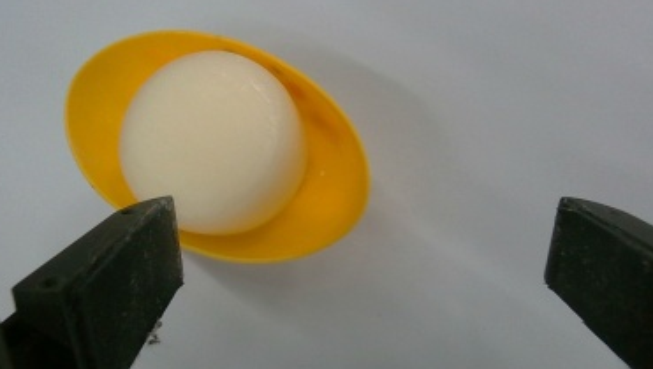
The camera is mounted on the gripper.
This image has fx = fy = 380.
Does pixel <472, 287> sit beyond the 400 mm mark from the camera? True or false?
False

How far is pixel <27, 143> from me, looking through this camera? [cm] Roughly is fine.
23 cm

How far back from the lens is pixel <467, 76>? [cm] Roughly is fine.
18 cm

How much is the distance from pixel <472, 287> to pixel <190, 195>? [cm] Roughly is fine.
12 cm

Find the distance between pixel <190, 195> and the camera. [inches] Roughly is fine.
5 in

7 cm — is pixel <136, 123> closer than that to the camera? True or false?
False

